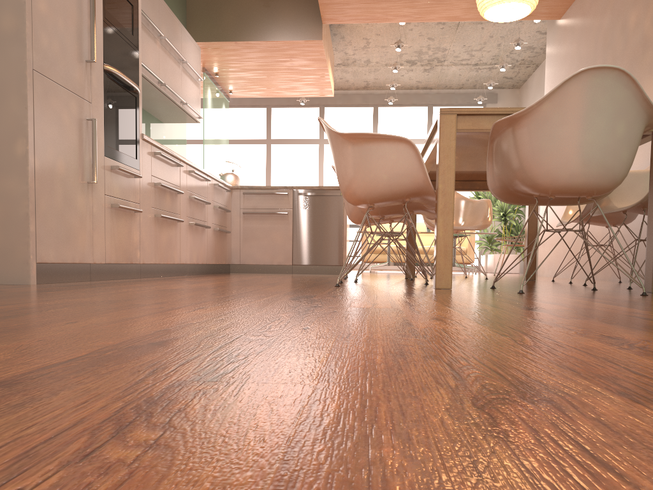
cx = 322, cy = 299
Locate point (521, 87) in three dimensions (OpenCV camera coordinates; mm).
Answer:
(3643, -3878, 10301)

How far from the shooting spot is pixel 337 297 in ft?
5.88

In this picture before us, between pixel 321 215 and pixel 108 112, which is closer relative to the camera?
pixel 108 112

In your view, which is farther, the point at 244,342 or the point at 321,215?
the point at 321,215

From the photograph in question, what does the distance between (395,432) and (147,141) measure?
11.8ft

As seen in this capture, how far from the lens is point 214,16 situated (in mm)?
6404

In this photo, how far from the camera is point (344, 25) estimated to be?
25.5ft

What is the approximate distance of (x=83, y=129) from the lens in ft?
9.09

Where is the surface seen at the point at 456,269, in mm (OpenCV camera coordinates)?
(2544, -572, 10695)

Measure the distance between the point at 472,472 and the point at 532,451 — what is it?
56 millimetres

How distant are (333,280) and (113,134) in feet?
5.19

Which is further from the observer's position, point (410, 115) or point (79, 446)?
point (410, 115)

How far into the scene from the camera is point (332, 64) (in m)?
8.08

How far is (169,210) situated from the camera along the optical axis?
4.01 m

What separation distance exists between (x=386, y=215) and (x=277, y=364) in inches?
118

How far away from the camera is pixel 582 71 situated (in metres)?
2.11

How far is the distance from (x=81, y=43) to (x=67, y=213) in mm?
850

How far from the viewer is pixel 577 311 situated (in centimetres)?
136

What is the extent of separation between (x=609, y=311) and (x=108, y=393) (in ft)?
4.19

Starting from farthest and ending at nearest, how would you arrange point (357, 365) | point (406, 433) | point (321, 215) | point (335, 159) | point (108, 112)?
point (321, 215)
point (108, 112)
point (335, 159)
point (357, 365)
point (406, 433)

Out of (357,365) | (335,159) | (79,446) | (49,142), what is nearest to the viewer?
(79,446)

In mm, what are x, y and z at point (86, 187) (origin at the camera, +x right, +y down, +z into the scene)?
(-1180, -559, 2814)

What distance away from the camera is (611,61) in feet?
15.7
